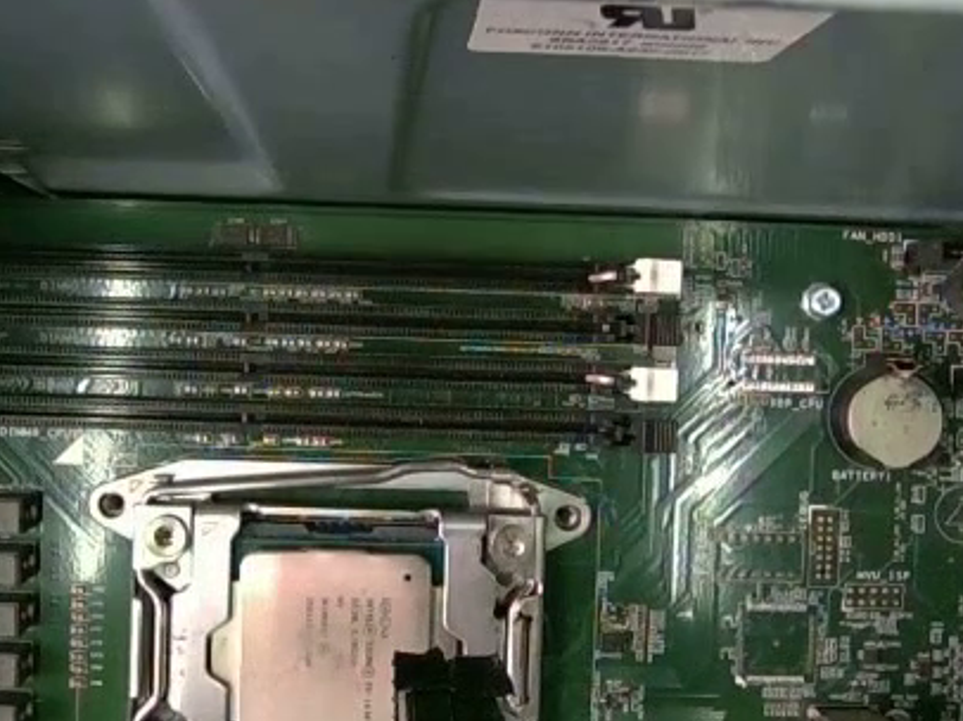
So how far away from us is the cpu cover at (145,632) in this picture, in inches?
7.4
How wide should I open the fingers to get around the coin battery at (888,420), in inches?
0.9
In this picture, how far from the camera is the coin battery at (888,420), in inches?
7.5
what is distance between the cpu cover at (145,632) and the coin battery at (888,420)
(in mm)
157
